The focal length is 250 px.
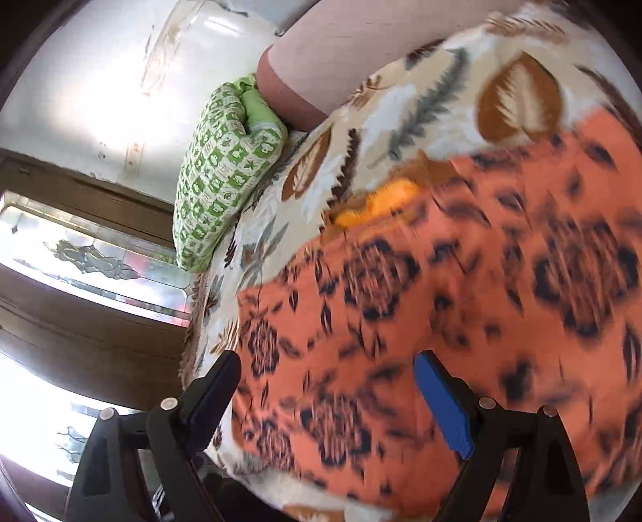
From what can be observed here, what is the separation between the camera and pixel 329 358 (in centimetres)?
20.3

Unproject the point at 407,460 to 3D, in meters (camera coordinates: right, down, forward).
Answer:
(0.056, 0.120, 0.127)

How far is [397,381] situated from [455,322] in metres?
0.054

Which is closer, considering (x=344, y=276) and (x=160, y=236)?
(x=344, y=276)

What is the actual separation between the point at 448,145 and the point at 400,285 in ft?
0.497

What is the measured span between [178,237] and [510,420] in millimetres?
706

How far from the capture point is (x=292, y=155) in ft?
1.511

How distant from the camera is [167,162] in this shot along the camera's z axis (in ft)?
2.937

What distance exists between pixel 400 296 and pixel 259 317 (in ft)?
0.649

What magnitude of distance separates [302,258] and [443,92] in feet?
0.912

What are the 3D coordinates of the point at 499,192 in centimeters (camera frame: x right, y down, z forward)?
(12.6, -6.4, 13.6)

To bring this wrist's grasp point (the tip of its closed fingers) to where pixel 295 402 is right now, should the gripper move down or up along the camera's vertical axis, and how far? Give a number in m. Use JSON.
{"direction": "down", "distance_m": 0.079}

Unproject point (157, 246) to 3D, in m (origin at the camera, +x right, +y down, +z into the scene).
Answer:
(-0.869, -0.181, 1.060)

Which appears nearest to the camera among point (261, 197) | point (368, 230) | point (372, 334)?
point (372, 334)

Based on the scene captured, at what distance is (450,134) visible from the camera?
7.52 inches

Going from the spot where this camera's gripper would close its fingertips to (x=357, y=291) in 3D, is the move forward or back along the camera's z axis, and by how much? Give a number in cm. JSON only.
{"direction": "forward", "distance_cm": 7.6}

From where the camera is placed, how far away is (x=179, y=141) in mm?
789

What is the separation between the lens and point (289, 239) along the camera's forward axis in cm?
37.2

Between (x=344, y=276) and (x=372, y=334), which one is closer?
(x=372, y=334)

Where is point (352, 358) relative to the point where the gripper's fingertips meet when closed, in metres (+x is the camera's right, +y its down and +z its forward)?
(0.020, 0.023, 0.055)

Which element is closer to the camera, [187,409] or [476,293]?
[187,409]

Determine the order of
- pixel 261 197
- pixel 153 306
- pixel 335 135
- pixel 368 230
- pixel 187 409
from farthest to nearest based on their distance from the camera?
pixel 153 306
pixel 261 197
pixel 335 135
pixel 368 230
pixel 187 409

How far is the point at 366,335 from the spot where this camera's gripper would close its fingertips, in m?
0.062

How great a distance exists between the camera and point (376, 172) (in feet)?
0.856

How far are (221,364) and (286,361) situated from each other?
0.531 feet

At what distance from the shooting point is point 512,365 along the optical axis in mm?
99

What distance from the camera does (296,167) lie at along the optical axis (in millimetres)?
431
